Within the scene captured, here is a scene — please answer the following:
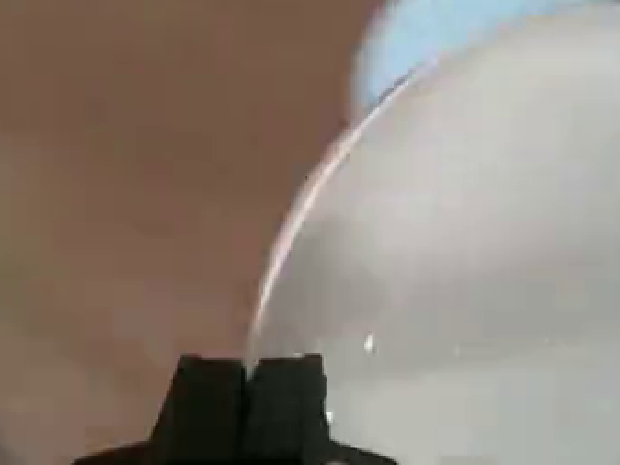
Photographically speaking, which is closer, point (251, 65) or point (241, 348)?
point (251, 65)

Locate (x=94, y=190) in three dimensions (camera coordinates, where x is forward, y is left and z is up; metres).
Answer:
(0.622, 0.190, 0.038)

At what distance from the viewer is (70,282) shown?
0.700 meters

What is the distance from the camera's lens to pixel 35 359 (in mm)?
798

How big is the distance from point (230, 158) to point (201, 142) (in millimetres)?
28

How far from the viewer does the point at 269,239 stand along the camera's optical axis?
0.541 m

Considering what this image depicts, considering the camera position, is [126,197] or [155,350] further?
[155,350]

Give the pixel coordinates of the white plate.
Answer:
(539, 272)

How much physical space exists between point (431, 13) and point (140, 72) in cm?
25.4

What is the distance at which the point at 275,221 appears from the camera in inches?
20.88

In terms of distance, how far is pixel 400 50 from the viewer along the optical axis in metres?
0.387

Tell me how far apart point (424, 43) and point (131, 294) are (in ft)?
1.300

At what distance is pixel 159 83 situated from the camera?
0.528m

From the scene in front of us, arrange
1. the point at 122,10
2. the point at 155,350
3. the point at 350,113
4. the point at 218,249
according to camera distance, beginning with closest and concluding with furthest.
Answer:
the point at 350,113, the point at 122,10, the point at 218,249, the point at 155,350

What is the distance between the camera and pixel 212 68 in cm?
49.7

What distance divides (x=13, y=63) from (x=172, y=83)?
0.178m

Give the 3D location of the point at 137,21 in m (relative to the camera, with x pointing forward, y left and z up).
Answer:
(0.512, 0.128, 0.157)

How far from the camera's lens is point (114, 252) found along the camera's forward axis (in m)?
0.646
